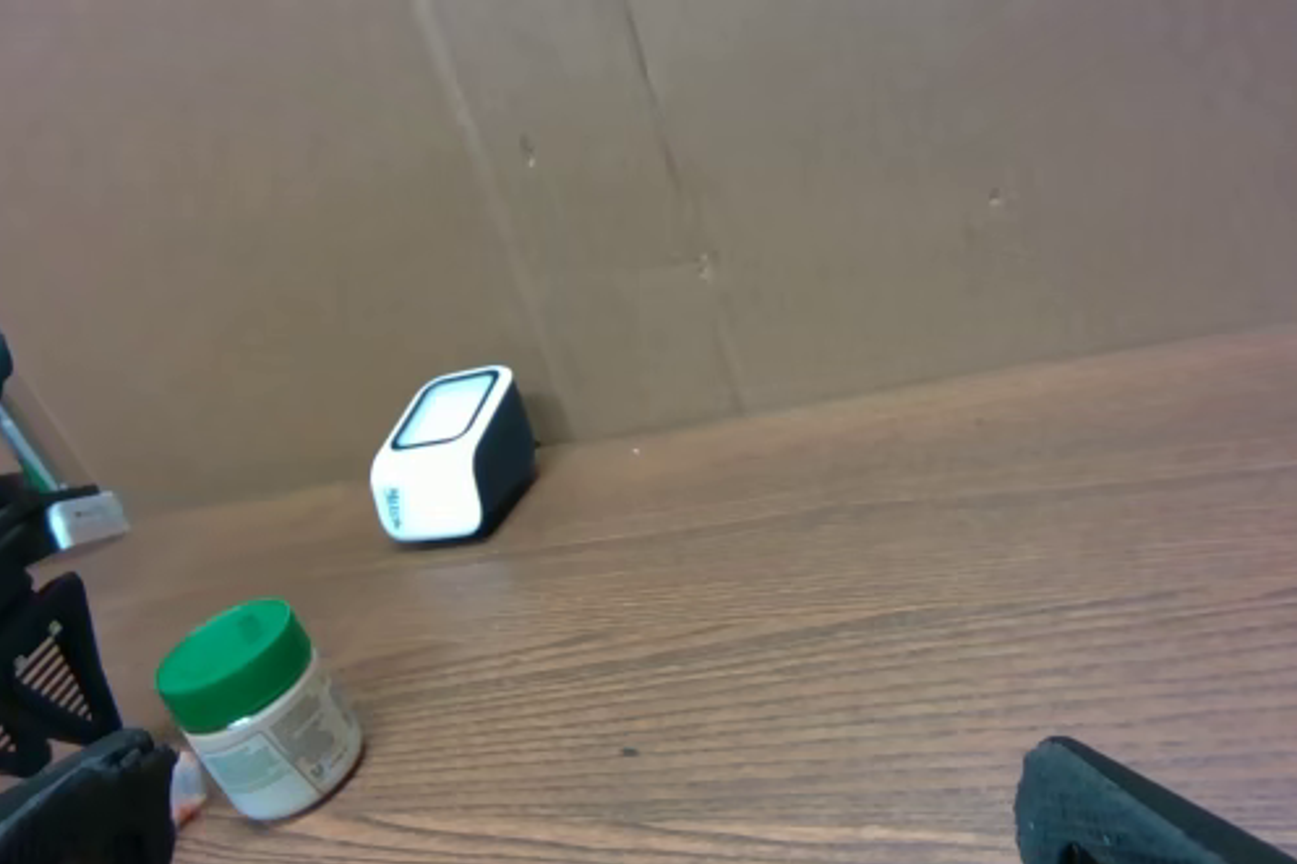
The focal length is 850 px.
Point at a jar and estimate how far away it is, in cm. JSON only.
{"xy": [249, 690], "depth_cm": 36.7}
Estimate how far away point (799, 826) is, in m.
0.303
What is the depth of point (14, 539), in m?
0.362
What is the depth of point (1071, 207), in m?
0.515
